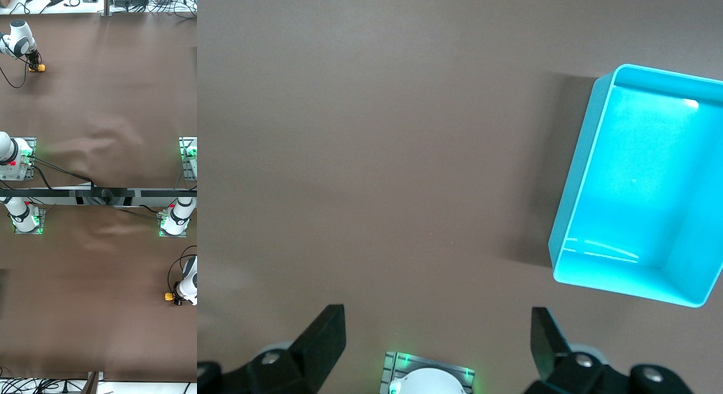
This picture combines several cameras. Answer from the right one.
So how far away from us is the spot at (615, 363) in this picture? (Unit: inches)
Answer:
25.8 inches.
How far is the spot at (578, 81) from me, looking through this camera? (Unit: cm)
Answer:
50.1 centimeters.
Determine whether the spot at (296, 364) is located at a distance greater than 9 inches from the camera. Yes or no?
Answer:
No.
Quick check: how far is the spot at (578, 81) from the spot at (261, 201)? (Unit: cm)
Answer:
60.1 centimeters.
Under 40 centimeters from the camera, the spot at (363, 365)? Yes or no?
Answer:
No.
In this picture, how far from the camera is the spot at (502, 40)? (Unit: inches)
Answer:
19.3 inches.
